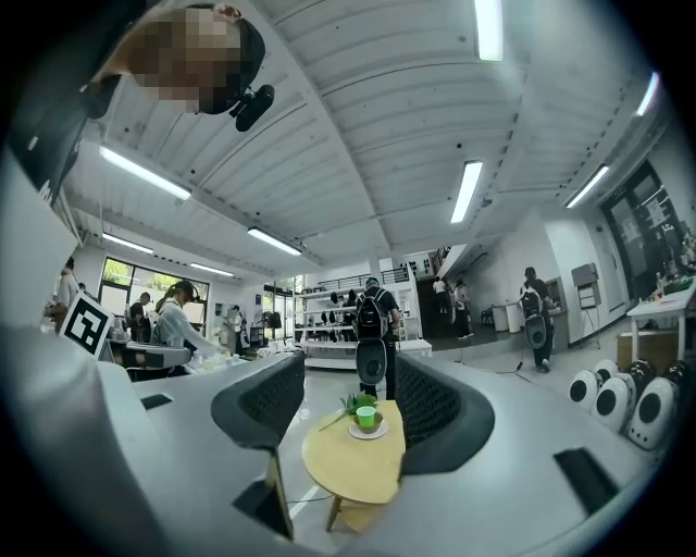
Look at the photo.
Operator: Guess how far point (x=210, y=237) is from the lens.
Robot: 9.0 feet
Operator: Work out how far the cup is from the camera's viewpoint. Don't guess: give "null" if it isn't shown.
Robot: 1.6 feet
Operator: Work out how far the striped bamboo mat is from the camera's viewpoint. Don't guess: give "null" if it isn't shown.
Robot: null
